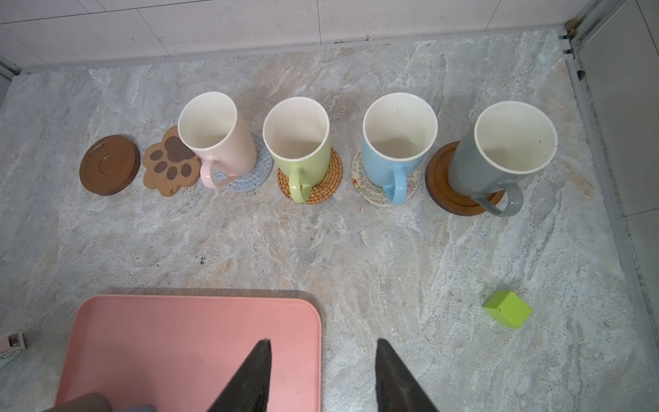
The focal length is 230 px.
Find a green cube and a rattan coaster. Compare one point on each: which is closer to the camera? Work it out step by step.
Green cube: pixel (506, 308), depth: about 28.0 cm
Rattan coaster: pixel (326, 187), depth: about 36.9 cm
Compare the depths: 28.0 < 36.9
Answer: green cube
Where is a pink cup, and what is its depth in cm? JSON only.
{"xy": [214, 130], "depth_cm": 34.9}
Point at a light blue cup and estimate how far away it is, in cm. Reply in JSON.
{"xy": [390, 127], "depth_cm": 31.3}
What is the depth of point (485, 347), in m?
0.299
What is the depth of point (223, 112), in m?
0.331
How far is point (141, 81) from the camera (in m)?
0.491
